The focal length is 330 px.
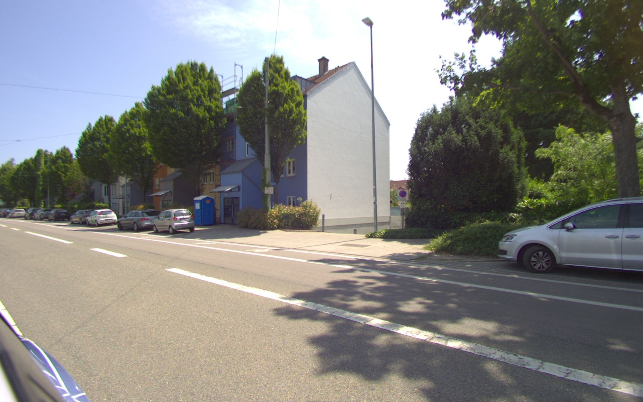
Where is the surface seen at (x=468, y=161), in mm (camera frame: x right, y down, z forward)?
(6477, -1598, 14237)

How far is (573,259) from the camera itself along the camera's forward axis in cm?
731

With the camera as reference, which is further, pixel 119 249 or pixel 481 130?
pixel 481 130

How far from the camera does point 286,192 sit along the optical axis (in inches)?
991

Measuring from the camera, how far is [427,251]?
11.5m

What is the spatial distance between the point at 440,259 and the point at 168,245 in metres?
10.5

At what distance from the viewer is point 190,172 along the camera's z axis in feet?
93.2

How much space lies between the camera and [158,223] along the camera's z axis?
71.1 feet

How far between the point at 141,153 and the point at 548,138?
3591 cm

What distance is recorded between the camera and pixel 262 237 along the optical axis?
17.9 m

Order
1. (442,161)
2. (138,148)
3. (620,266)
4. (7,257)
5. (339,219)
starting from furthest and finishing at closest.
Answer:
(138,148) > (339,219) > (442,161) > (7,257) > (620,266)

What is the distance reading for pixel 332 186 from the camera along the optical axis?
25.8 meters

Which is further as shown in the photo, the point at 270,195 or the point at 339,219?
the point at 339,219

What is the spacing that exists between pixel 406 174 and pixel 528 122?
15662 millimetres

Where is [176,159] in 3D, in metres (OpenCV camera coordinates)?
(-11.12, -3.12, 26.53)

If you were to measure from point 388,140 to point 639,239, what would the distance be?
2653cm

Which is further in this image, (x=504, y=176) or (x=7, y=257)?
(x=504, y=176)

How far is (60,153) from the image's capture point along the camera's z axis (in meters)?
54.3

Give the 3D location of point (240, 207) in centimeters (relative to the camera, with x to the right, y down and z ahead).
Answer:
(-565, 54, 2480)

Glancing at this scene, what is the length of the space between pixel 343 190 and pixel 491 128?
13871 mm

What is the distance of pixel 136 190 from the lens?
1587 inches

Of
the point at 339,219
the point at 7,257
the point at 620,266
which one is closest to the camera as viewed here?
the point at 620,266

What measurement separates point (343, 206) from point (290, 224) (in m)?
6.31
